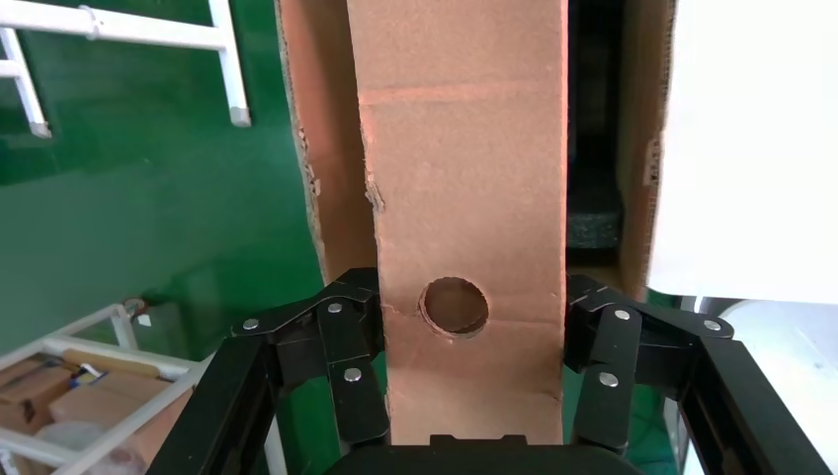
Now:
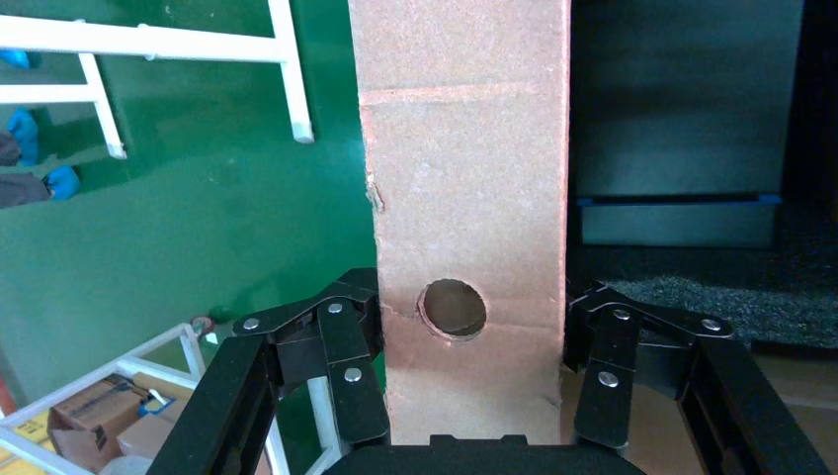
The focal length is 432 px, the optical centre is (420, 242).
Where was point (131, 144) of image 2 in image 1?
[57, 123]
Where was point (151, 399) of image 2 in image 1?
[84, 372]
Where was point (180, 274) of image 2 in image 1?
[111, 256]
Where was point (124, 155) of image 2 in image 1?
[48, 134]
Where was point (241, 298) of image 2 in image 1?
[176, 281]
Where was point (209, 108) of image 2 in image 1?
[144, 90]
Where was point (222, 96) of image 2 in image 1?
[159, 79]
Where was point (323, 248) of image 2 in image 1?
[259, 227]
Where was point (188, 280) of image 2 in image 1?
[119, 262]
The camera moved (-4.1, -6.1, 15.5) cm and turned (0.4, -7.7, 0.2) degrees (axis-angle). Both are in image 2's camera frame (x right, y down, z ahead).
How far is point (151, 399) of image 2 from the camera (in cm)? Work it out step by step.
Same point in image 1: (84, 372)
Lens distortion: small
Without the rotation = (84, 372) rotated by (-0.4, 7.7, -0.2) degrees = (169, 365)
Shift in y = 365 - 399 = -34 px
Pixels from centre = 365 - 242 = 123 px
Depth = (focal length × move down - pixels from centre × move ahead) / shift = (432 × (-6.1) - 123 × 15.5) / (-34) = (-2635.2 - 1906.5) / (-34) = -4541.7 / (-34) = 133.6 cm
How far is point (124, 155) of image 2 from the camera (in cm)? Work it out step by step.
Same point in image 1: (48, 134)
Lens distortion: small
Without the rotation = (48, 134) rotated by (-0.4, 7.7, -0.2) degrees = (139, 148)
Shift in x = 139 - 124 = 15 px
Pixels from centre = 139 - 420 = -281 px
Depth = (focal length × move right - pixels from centre × move ahead) / shift = (432 × (-4.1) - (-281) × 15.5) / 15 = (-1771.2 - (-4355.5)) / 15 = 2584.3 / 15 = 172.3 cm
